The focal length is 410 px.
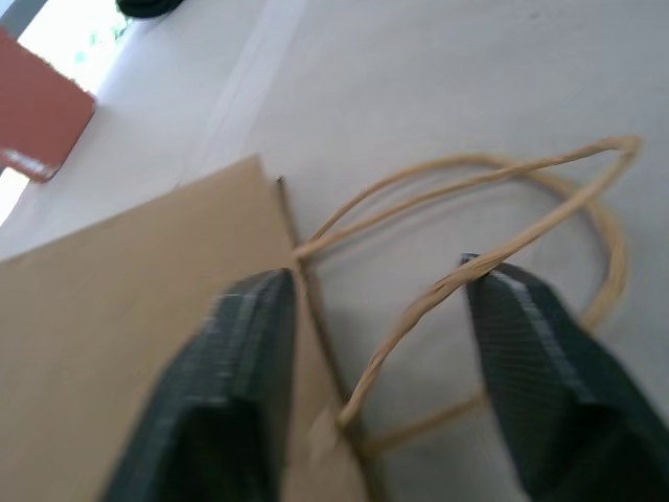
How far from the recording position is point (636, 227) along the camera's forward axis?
0.095 meters

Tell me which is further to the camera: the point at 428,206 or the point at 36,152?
the point at 36,152

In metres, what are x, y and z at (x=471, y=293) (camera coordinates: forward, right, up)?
(0.099, 0.033, -0.010)

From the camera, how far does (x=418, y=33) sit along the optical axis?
0.185 metres

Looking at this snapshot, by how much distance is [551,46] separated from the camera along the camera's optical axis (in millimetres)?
139

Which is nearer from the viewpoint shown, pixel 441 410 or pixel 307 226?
pixel 441 410

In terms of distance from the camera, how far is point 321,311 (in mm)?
136

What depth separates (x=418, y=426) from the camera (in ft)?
0.296

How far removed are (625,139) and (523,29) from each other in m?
0.069

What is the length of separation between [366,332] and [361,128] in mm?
91

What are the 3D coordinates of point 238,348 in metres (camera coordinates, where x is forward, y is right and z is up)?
(0.061, -0.014, -0.015)

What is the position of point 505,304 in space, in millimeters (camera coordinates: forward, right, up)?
(78, 32, -10)

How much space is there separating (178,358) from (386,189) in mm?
102

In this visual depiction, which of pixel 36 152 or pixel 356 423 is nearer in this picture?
pixel 356 423

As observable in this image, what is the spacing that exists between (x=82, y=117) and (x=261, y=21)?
29.2cm

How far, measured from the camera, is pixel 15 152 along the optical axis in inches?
16.81

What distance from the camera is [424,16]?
0.619 feet

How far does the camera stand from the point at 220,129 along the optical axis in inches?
10.08

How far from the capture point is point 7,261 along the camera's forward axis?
215 mm

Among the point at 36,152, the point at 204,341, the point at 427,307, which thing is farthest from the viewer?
the point at 36,152

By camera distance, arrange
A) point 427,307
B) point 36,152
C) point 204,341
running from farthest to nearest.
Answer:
1. point 36,152
2. point 427,307
3. point 204,341

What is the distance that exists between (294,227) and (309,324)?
0.046 meters

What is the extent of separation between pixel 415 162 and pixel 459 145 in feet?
0.052
